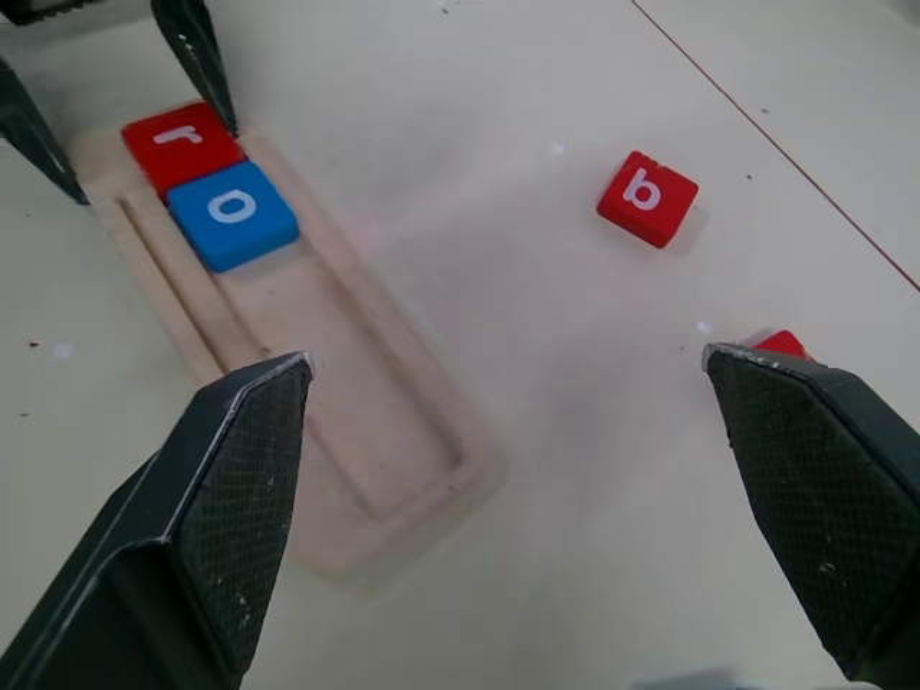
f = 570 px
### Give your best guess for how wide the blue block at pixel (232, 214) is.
33 mm

